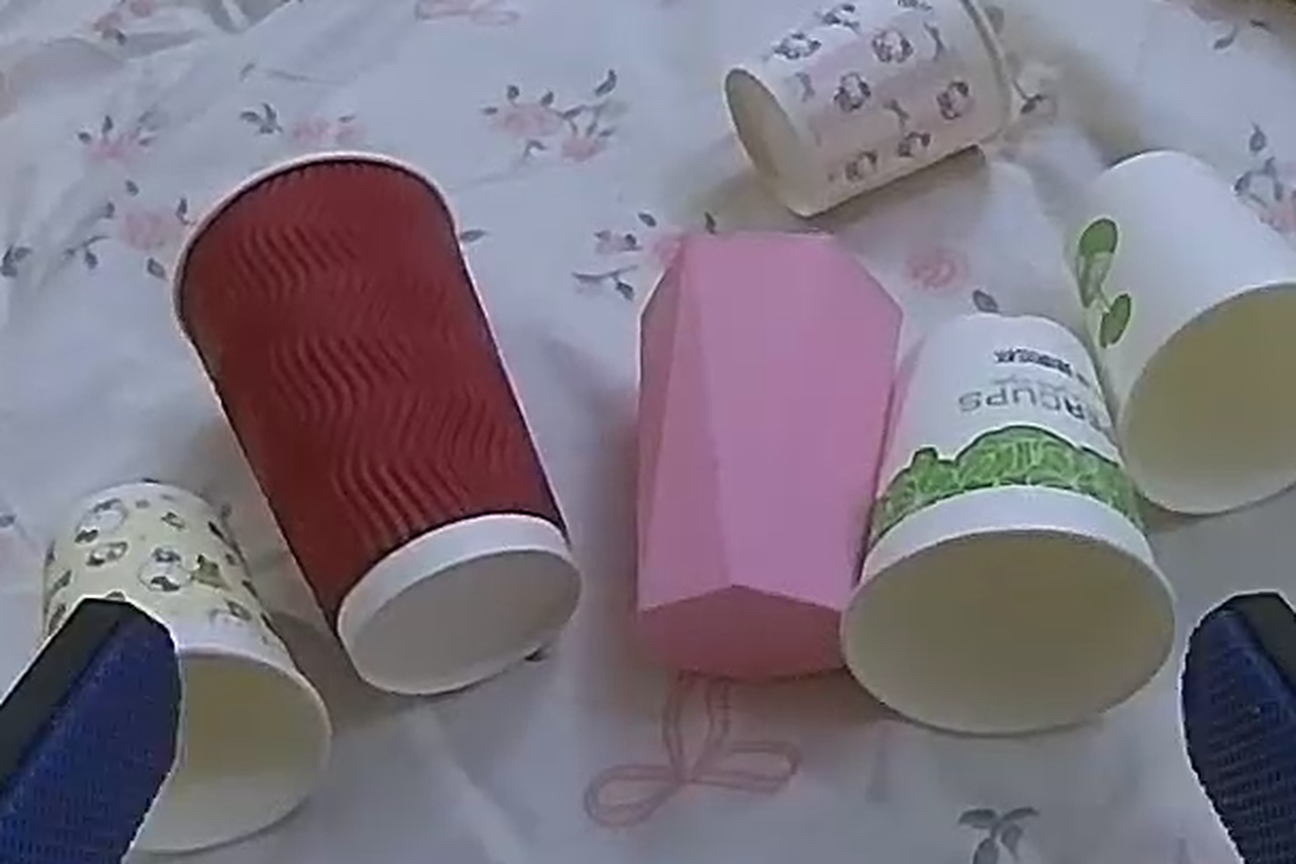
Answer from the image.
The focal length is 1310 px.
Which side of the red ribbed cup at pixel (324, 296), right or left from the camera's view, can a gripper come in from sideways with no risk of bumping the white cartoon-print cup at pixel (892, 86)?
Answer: Left
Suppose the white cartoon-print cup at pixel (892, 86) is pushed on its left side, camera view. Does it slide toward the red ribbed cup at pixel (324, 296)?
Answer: No
